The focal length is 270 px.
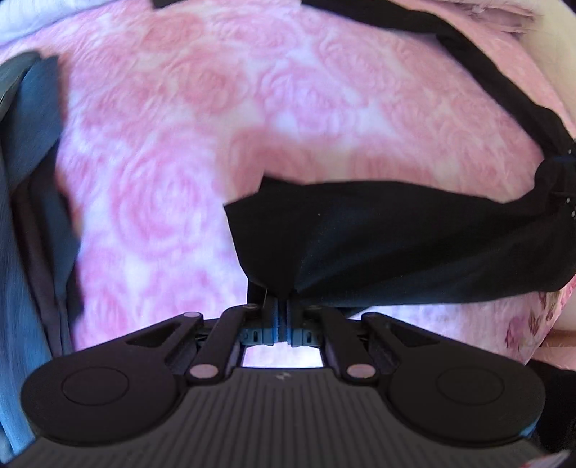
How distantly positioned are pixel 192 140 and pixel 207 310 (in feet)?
0.550

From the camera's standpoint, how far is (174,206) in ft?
0.780

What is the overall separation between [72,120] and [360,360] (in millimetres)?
385

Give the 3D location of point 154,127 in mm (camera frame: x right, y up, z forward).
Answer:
(-139, 126, 250)

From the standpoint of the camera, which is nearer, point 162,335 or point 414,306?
point 162,335

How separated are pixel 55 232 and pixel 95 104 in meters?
0.168

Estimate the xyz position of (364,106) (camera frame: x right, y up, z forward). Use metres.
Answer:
(0.099, 0.168, 0.291)

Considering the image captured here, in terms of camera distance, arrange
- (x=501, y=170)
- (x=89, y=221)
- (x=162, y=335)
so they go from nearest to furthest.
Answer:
(x=162, y=335) → (x=89, y=221) → (x=501, y=170)

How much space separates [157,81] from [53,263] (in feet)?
0.791

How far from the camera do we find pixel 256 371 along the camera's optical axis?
6.6 centimetres

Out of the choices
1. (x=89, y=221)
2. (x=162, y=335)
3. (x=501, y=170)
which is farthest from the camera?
(x=501, y=170)

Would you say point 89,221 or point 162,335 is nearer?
point 162,335

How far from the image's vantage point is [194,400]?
5.4 cm

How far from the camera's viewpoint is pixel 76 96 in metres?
0.242

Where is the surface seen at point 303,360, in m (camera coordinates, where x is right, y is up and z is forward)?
(0.018, -0.106, 0.230)

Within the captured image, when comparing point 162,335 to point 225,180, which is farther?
point 225,180

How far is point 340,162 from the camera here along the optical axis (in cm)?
27.0

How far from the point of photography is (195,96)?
263 mm

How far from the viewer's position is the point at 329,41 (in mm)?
310

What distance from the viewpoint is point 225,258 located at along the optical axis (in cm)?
23.5

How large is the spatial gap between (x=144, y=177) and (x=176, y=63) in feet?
0.548

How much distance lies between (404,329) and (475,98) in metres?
0.496

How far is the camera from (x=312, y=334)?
0.347 feet
